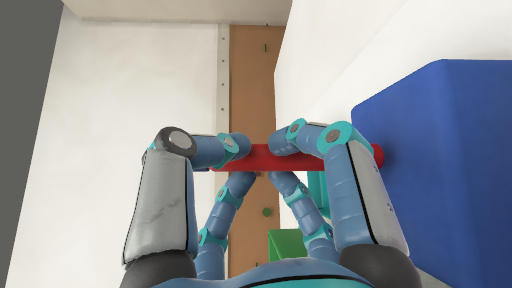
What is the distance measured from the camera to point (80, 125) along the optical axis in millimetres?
1266

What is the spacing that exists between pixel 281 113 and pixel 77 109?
141.6cm

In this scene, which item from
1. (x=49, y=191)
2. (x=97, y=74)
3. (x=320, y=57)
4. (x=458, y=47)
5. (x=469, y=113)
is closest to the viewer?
(x=469, y=113)

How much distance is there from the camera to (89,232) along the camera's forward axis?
1.15 metres

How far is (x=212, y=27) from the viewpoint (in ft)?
4.80

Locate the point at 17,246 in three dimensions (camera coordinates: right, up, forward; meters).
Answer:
(-1.398, -0.601, 1.111)

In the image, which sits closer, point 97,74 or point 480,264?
point 480,264

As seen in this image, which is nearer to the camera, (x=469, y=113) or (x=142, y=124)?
(x=469, y=113)

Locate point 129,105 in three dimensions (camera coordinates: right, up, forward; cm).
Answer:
(-87.4, 26.6, 131.0)

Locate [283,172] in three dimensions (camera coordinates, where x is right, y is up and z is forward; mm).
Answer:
(17, -18, 120)

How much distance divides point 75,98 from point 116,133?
0.39 metres

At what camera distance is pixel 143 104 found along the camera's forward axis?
4.321ft

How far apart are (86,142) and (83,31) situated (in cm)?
85.0

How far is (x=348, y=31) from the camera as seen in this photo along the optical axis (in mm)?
269

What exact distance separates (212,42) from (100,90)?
0.86m

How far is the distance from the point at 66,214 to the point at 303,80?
5.127 ft

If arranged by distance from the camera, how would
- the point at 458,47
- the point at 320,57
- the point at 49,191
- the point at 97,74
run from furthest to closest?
the point at 97,74, the point at 49,191, the point at 320,57, the point at 458,47

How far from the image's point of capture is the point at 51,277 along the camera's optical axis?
1.09m

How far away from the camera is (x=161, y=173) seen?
0.184 feet

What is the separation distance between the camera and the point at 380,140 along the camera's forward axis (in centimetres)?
12.9

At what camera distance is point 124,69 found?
1.36 meters

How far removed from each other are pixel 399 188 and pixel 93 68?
6.037 ft
